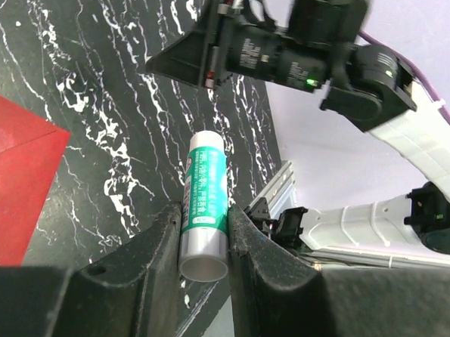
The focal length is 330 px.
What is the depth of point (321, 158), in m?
0.869
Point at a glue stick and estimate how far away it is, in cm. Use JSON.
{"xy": [204, 232], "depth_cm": 12.1}
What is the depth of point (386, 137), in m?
0.366
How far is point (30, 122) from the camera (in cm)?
34.2
